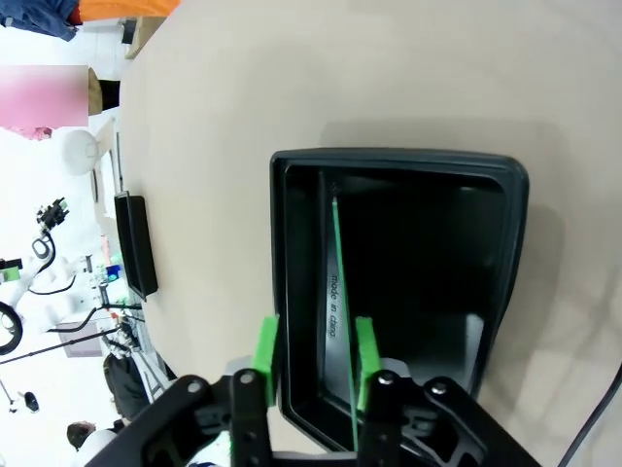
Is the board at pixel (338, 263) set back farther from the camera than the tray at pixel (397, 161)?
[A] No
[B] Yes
B
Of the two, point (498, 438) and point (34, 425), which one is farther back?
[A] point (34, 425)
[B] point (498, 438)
A
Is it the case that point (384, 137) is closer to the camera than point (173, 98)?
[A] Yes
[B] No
A
